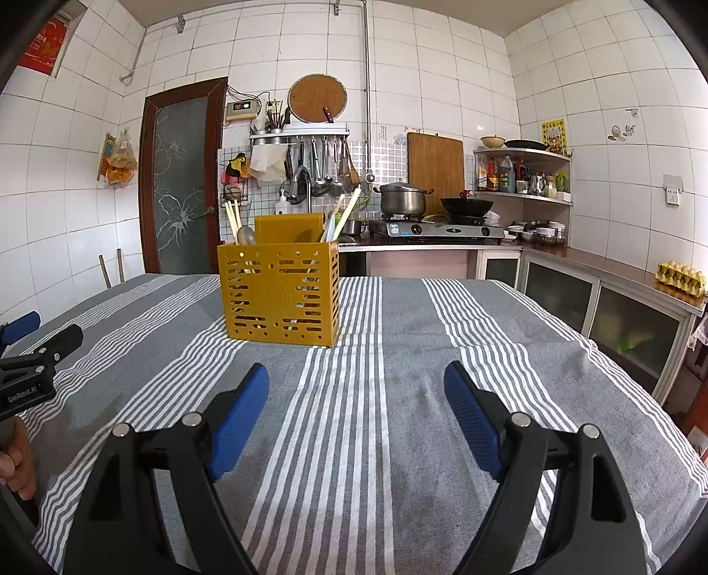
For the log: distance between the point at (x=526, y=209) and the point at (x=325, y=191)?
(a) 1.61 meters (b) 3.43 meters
a
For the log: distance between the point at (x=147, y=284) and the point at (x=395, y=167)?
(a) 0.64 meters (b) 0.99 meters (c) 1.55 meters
c
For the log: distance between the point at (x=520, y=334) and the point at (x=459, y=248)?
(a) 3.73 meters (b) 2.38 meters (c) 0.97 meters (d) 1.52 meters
c
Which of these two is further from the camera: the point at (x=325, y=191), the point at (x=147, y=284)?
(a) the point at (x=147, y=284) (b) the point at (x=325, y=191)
b
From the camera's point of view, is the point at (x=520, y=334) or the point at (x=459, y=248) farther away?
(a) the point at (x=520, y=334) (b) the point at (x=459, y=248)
b
